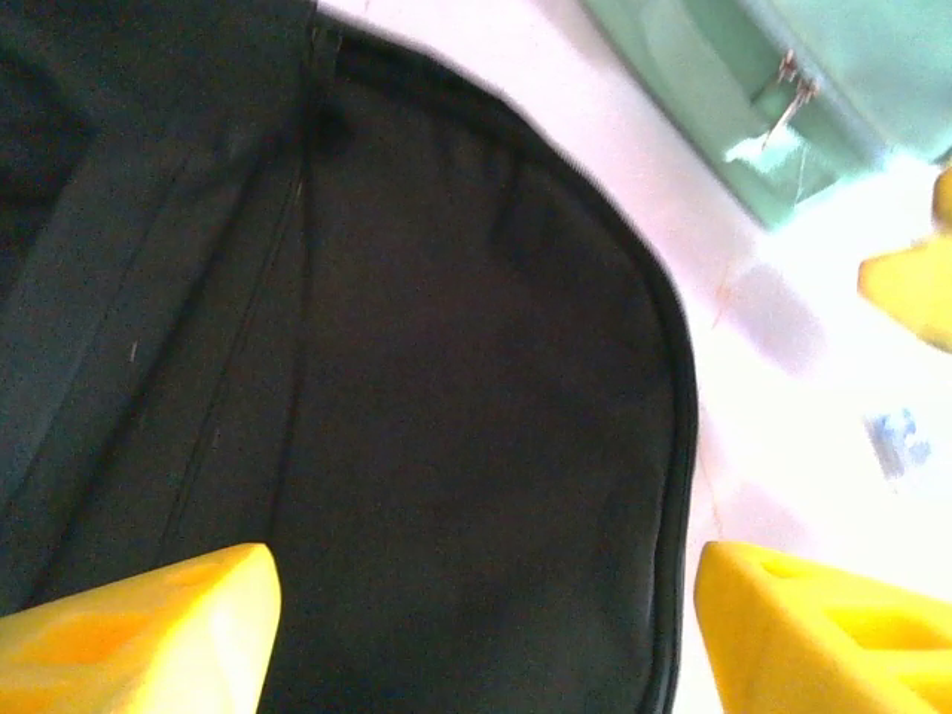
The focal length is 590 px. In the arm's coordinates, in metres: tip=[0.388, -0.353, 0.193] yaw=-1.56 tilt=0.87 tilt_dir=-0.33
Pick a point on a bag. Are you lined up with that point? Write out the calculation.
Bag: pixel (446, 372)
Where the gripper would land if it went straight down: (358, 574)
Error right in the image: about 0.030 m
Error up in the image: about 0.075 m
Image right, in the arm's axes = (cos(yaw), sin(yaw)) = (cos(-1.56), sin(-1.56)) = (0.011, -1.000)
Image up, in the arm's axes = (-sin(yaw), cos(yaw)) = (1.000, 0.011)
Move = error right * image right + error up * image up = 0.030 * (0.011, -1.000) + 0.075 * (1.000, 0.011) = (0.075, -0.029) m
Goal = tip + move = (0.388, -0.353) + (0.075, -0.029) = (0.463, -0.382) m
Distance to move = sqrt(0.075^2 + (-0.029)^2) = 0.080 m
Lined up (within 0.02 m)? 0.080 >= 0.02, so no
